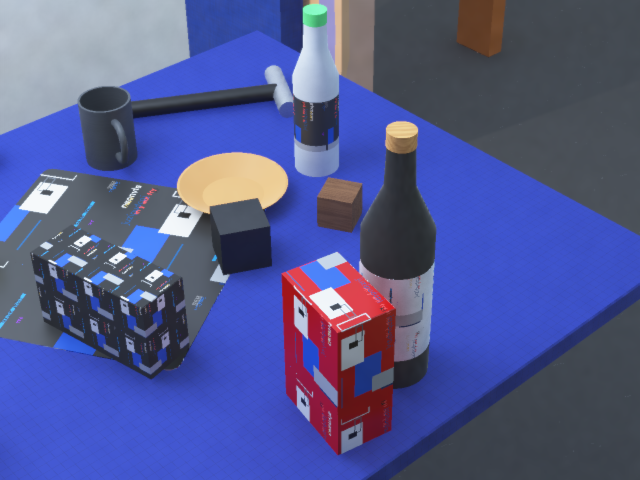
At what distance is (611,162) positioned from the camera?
298.6 centimetres

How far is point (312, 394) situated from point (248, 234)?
268 millimetres

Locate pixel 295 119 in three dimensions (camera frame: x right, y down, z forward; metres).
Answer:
(-0.032, -0.158, 1.544)

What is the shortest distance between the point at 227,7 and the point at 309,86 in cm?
138.1

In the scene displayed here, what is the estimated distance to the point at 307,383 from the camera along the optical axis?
1.188 meters

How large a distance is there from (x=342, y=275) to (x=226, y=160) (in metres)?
0.477

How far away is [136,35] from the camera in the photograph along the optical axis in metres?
2.033

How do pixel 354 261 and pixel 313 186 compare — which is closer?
pixel 354 261

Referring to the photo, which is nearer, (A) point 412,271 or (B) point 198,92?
(A) point 412,271

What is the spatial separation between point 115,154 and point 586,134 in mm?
1807

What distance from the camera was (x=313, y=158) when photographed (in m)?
1.560

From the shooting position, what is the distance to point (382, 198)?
1141 millimetres

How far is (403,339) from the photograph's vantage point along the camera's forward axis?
121.5cm

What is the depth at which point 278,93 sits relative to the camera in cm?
170.7

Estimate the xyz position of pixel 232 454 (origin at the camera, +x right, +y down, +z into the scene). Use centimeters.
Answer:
(-8.8, 21.6, 118.5)

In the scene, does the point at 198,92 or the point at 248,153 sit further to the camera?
the point at 198,92

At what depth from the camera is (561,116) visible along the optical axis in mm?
3166
